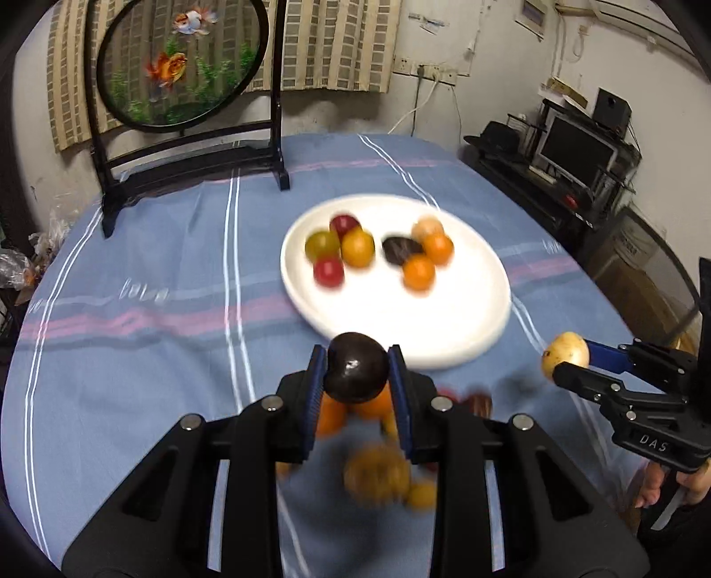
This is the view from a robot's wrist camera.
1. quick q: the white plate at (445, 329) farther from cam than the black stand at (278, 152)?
No.
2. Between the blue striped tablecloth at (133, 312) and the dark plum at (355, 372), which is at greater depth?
Between the blue striped tablecloth at (133, 312) and the dark plum at (355, 372), the more distant from the lens is the blue striped tablecloth.
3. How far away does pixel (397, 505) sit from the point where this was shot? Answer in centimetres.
Along the camera's viewing axis, pixel (397, 505) is 14.8 cm out.
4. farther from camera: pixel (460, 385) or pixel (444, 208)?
Of pixel (460, 385) and pixel (444, 208), the one sitting further away is pixel (444, 208).
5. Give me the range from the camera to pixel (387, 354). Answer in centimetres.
The z-distance from the camera to pixel (387, 354) is 11.8 cm.
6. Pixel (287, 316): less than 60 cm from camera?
Yes.
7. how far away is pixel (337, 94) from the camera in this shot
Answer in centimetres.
From the lens, pixel (337, 94) is about 92.5 cm away.
